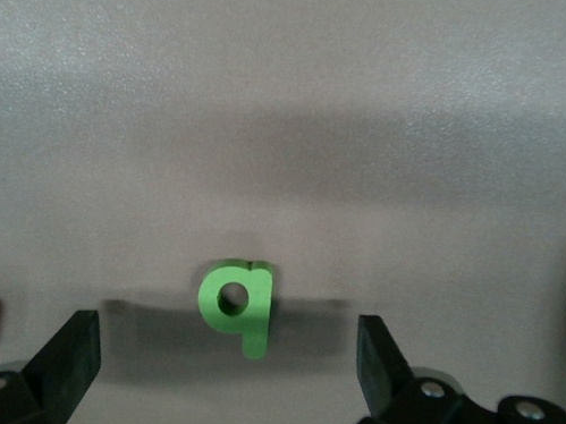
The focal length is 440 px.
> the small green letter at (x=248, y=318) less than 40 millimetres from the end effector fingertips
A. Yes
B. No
A.
